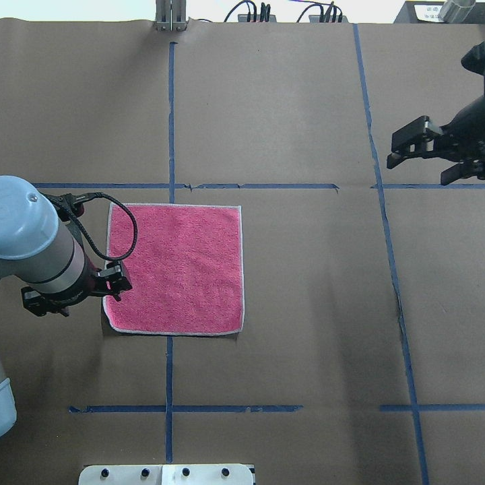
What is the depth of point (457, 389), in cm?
77.0
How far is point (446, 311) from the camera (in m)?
0.817
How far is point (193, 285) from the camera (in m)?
0.827
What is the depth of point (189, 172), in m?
0.908
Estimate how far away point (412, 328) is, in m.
0.800
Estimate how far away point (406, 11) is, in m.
1.114
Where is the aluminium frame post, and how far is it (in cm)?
(170, 14), 98.9 cm
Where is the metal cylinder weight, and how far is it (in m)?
(453, 11), 1.079 m
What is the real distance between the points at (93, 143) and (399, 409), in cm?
72.3
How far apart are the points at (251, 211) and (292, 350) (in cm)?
26.3
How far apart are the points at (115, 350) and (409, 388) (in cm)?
48.7
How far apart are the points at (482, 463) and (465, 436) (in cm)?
4.3
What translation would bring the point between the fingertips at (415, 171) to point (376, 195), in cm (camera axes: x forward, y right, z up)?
18.6, 1.7, -1.7
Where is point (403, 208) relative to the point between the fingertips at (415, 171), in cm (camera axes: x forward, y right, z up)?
17.8, 6.4, -4.3
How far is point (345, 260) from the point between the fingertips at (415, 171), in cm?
20.7
